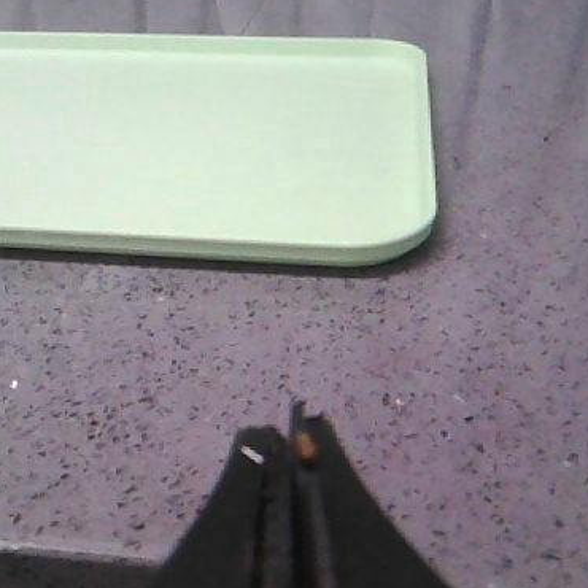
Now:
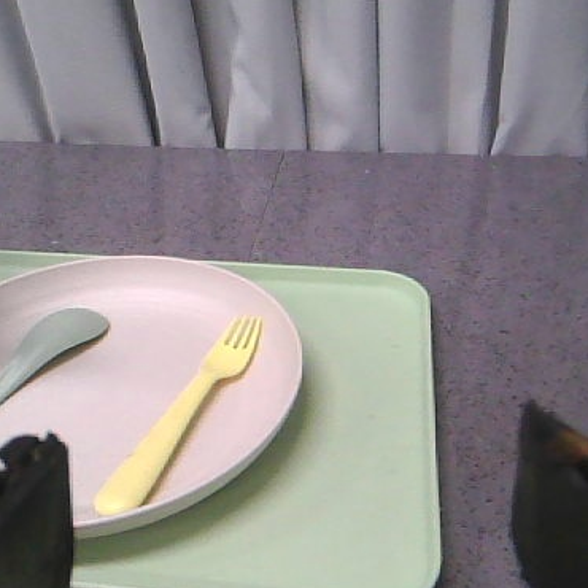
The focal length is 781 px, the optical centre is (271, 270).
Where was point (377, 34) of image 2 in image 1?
out of view
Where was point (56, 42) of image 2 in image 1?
out of view
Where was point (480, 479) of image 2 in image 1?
[481, 177]
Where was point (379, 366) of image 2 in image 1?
[371, 107]
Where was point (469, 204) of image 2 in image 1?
[469, 12]
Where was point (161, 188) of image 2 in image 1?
[142, 7]
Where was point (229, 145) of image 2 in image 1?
out of view
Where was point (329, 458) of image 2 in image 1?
[316, 163]
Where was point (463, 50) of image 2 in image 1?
out of view
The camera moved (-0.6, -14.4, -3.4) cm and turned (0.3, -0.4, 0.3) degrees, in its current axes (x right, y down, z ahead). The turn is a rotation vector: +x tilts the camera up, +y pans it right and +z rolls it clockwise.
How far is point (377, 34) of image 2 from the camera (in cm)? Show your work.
Same point in image 1: out of view, so can't triangulate
Estimated depth ≈ 70.7 cm
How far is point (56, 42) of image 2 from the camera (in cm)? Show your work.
Same point in image 1: out of view, so can't triangulate
Estimated depth ≈ 73.5 cm
